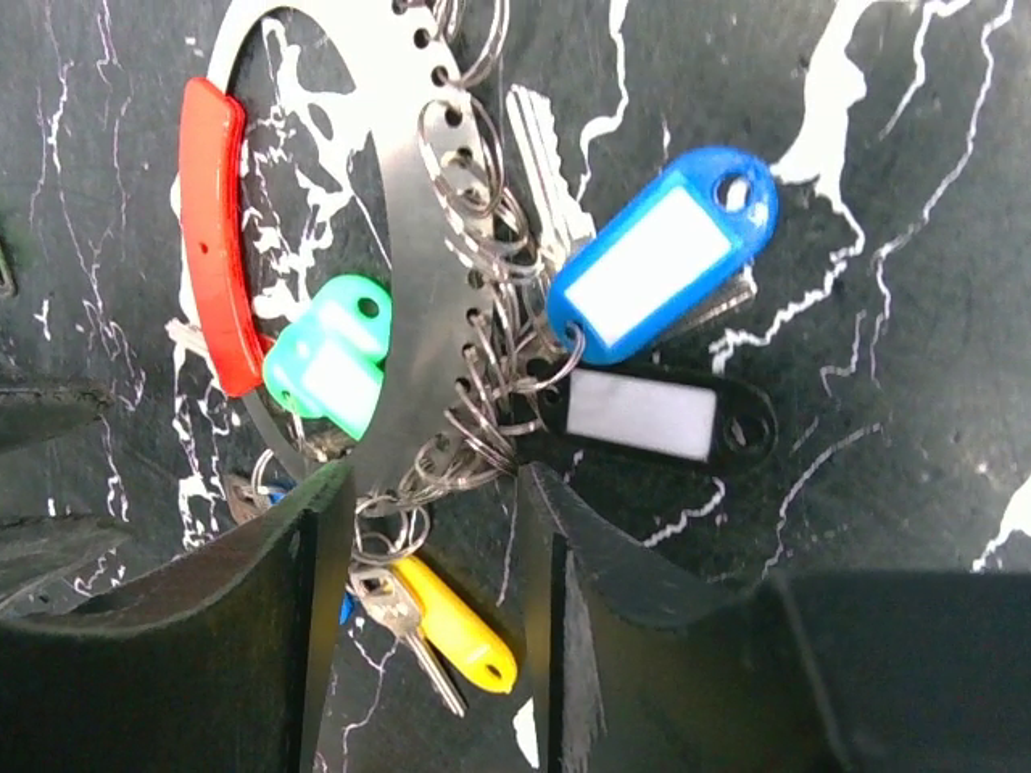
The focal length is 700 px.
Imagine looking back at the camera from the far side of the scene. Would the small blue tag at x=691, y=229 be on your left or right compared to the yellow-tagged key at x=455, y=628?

left

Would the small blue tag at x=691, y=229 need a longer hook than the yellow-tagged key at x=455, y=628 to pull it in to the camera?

no

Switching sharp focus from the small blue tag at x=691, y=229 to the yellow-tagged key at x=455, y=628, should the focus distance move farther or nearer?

farther

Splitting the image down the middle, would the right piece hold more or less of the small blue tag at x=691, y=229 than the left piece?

more

